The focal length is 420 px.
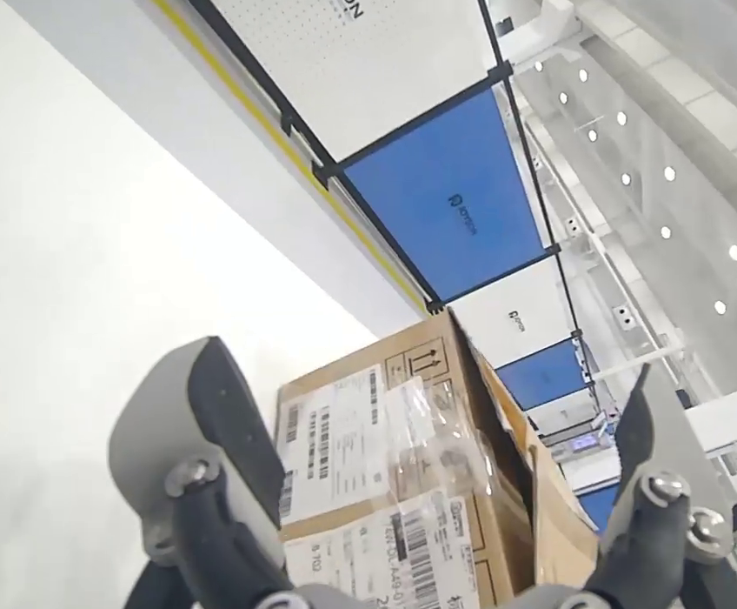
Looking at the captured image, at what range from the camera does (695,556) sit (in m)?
0.06

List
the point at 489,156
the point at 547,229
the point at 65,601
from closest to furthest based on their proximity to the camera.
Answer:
the point at 65,601, the point at 489,156, the point at 547,229

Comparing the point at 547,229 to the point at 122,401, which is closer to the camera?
the point at 122,401

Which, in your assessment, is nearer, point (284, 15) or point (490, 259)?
point (284, 15)

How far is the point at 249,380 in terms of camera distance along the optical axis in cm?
33.8

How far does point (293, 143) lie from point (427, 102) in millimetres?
742

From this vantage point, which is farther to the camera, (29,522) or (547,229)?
(547,229)

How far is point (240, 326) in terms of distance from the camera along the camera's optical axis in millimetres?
357

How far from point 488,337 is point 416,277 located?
3.610 ft

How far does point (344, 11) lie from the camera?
1.93 metres

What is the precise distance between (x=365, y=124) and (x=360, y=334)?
2.02m

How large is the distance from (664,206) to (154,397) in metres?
8.83

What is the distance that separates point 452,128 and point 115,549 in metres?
2.46

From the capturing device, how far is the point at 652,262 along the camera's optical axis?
6789 millimetres

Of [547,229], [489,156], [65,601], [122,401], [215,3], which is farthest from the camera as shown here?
[547,229]

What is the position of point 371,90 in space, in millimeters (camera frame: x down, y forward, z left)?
(-1068, 2188, -18)

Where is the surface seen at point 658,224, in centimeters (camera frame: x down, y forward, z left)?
(-148.8, 691.1, -519.8)

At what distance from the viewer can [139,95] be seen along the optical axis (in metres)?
1.44

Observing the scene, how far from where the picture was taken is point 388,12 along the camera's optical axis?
6.337ft

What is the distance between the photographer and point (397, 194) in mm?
2640

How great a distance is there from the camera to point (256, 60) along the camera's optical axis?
2.07 m

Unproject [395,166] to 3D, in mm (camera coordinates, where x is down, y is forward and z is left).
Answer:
(-800, 2503, -158)

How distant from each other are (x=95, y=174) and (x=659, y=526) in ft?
1.15
